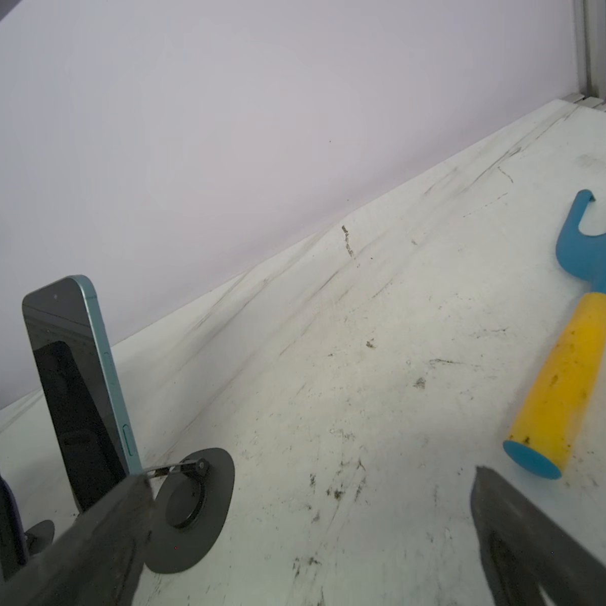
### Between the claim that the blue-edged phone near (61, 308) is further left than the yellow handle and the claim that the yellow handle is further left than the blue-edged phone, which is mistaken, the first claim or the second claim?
the second claim

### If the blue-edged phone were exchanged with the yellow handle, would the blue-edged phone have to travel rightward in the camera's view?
yes

